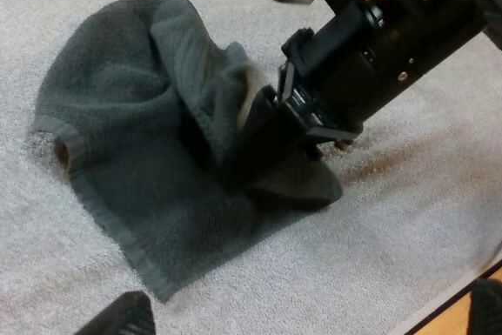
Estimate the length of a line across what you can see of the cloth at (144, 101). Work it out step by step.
Physical size ≈ 21.5 cm
Edges: (86, 20), (249, 246)
Size in pixels = √((249 - 86)² + (246 - 20)²) = 279 px
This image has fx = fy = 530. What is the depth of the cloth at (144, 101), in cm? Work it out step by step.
Distance = focal length · physical size / size in pixels = 530 · 21.5 / 279 = 40.8 cm
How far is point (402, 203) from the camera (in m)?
0.47
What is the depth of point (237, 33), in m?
0.53
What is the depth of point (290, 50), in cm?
31.4
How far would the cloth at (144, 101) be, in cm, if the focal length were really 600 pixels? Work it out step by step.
Distance = focal length · physical size / size in pixels = 600 · 21.5 / 279 = 46.2 cm
